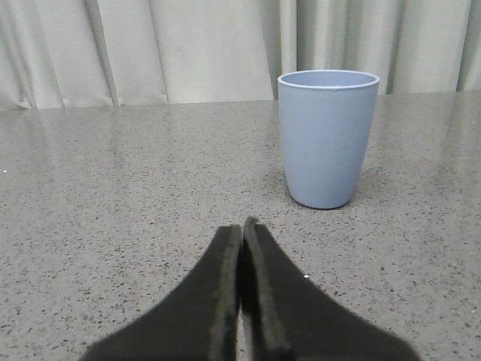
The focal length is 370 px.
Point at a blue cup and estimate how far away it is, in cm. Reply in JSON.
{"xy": [328, 137], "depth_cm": 27.3}
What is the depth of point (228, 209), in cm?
31.4
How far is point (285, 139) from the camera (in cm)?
30.1
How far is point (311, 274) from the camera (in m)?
0.235
